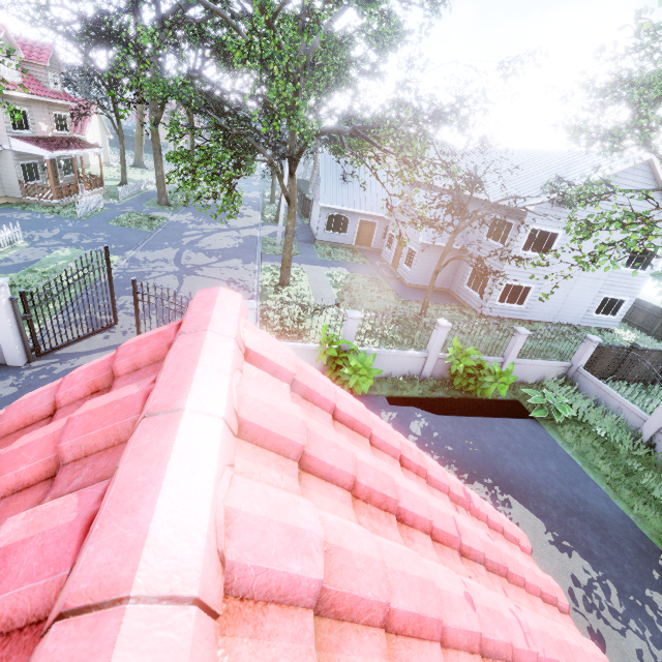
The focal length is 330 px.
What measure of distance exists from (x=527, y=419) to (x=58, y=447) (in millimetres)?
13457

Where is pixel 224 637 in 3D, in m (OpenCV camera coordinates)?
(-0.27, 0.77, 0.83)

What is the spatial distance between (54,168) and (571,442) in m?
35.3

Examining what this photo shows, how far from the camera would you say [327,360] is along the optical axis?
11.4 meters

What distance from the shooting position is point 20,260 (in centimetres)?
1490

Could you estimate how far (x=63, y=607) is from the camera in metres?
0.69

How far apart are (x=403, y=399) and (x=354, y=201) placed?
19460 millimetres

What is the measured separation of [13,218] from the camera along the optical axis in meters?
18.9

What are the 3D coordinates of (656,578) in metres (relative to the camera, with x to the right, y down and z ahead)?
(7.29, 5.55, 7.42)

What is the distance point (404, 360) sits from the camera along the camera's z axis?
39.3 feet

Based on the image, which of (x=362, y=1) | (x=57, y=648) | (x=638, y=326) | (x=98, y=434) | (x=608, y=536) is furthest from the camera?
(x=638, y=326)

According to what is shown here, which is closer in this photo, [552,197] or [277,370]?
[277,370]

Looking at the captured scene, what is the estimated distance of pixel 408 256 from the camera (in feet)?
72.0

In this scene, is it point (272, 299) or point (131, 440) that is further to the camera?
point (272, 299)

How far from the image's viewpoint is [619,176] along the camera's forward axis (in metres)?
16.1

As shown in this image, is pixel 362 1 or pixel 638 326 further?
pixel 638 326

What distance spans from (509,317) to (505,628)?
2001 centimetres

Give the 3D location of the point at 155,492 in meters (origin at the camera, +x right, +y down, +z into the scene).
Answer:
(-0.47, 0.44, 0.89)

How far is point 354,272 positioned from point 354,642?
21.7 metres

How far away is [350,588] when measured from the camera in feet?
3.82

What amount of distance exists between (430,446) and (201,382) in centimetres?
960

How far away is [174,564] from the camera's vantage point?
774 millimetres

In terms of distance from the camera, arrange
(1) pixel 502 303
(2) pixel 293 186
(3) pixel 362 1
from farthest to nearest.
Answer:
(1) pixel 502 303 → (2) pixel 293 186 → (3) pixel 362 1
